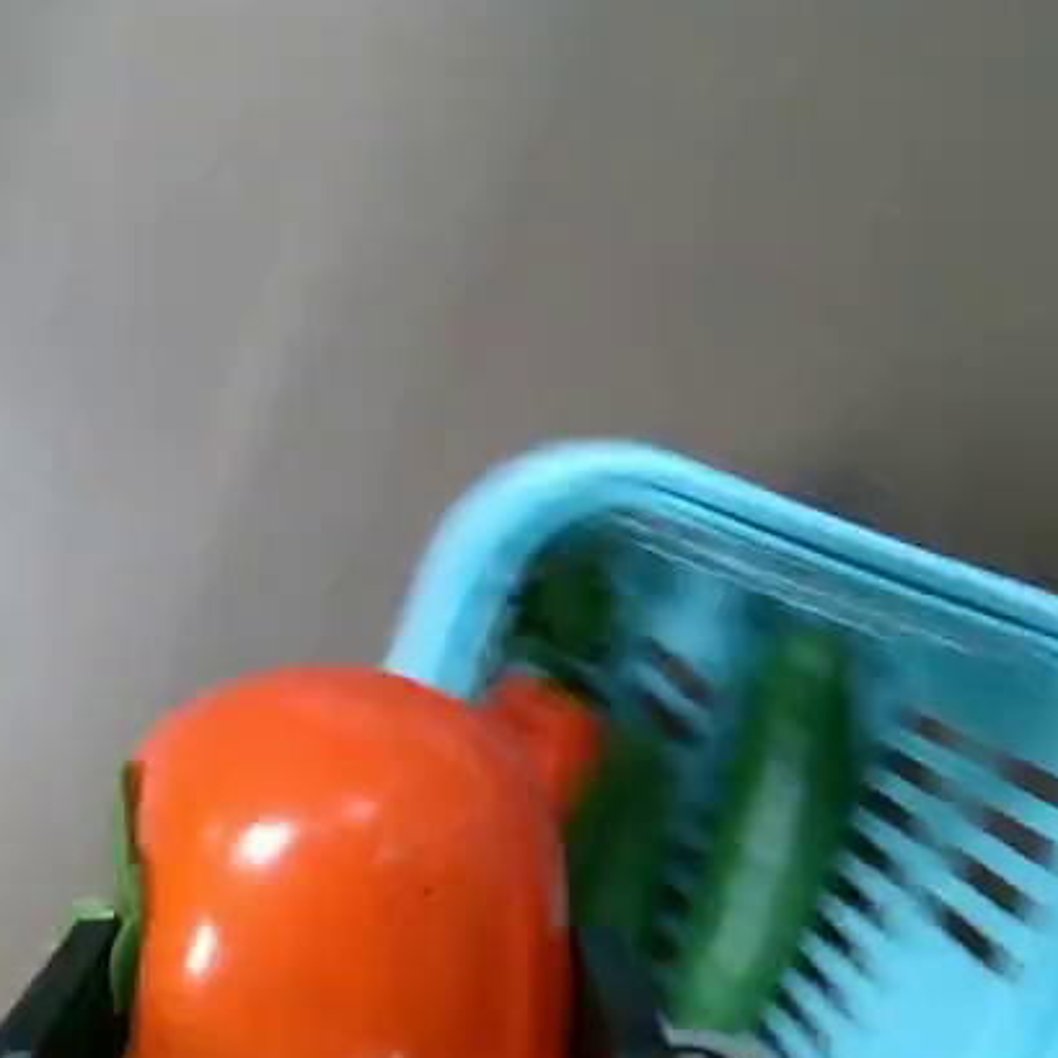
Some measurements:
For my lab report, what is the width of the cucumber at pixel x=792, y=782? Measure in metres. about 0.04 metres
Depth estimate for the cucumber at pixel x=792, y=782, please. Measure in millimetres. about 364 millimetres
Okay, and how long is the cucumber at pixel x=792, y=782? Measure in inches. about 6 inches
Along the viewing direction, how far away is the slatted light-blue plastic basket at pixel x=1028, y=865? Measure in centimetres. about 28 centimetres
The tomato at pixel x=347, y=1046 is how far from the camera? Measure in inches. about 5 inches
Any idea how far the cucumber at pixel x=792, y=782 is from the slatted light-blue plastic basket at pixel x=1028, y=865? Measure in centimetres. about 9 centimetres
